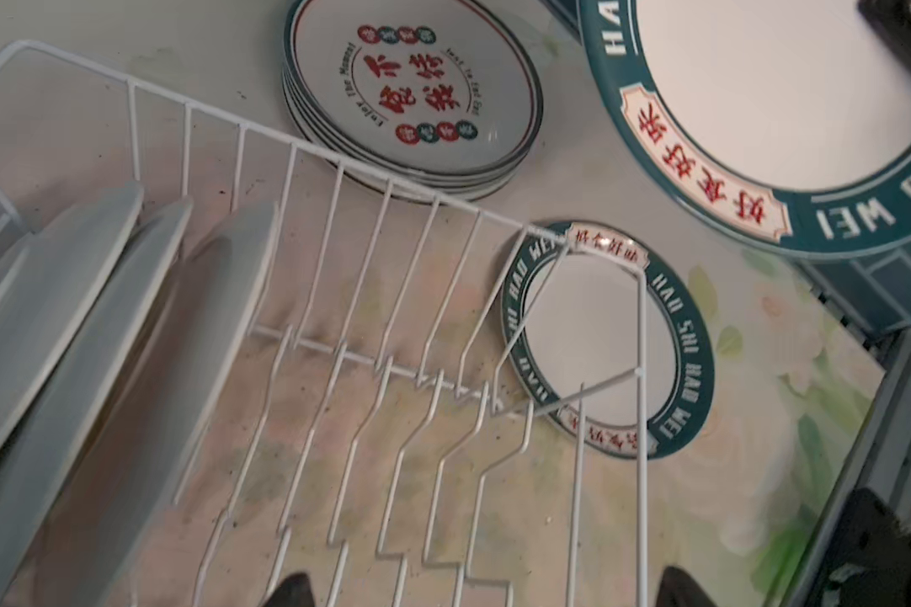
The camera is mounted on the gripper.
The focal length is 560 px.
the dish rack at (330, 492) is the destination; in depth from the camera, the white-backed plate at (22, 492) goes farther
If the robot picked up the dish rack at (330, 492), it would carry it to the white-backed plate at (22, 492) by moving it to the left in the frame.
